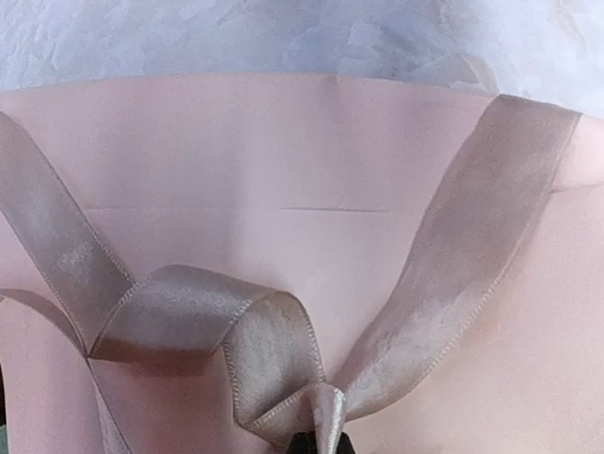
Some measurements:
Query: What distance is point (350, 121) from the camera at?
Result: 5.0 in
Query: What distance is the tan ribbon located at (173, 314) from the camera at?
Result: 4.6 in
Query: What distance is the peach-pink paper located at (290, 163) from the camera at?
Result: 5.1 in
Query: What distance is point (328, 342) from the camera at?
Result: 4.3 in
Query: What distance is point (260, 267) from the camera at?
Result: 4.8 in
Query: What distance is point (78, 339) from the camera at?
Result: 4.7 in
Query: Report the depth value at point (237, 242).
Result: 4.9 in
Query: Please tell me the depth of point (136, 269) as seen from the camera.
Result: 5.1 in
